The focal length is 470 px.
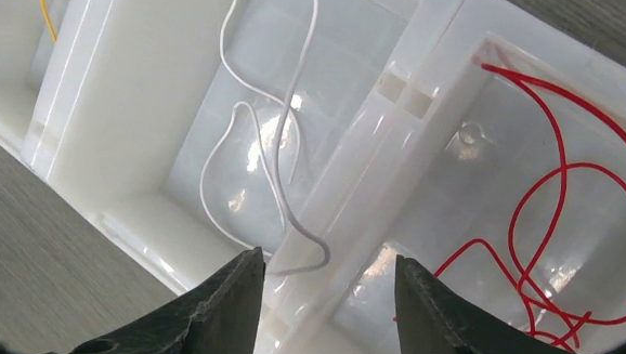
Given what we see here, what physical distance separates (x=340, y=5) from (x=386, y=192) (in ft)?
0.386

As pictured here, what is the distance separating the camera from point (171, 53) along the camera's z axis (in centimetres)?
22.1

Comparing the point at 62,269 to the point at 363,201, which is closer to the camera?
the point at 363,201

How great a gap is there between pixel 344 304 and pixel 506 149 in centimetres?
10.9

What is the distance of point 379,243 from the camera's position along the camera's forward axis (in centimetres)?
22.5

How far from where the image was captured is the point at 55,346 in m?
0.329

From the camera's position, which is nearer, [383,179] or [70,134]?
[383,179]

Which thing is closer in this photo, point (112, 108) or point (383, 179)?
point (383, 179)

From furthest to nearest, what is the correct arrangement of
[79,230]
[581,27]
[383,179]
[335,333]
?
[79,230], [335,333], [581,27], [383,179]

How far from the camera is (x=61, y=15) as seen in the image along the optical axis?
293 millimetres

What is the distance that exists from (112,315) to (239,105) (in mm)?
166

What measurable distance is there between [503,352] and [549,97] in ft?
0.501

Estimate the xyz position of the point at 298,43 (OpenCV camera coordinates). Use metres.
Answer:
(-0.007, -0.065, 0.235)

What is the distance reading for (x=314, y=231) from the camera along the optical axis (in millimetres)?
155

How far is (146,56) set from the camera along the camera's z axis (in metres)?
0.209

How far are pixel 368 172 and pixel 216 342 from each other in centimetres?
7.4

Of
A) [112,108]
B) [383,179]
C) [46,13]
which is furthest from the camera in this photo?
[46,13]

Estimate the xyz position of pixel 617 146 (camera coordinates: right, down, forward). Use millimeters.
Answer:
(123, -12, 183)

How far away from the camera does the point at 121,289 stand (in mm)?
299

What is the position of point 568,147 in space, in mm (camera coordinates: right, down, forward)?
(106, -12, 190)

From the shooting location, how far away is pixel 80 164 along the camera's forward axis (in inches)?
8.34

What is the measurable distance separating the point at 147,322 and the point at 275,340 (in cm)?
8.3

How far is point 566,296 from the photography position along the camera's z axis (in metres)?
0.194
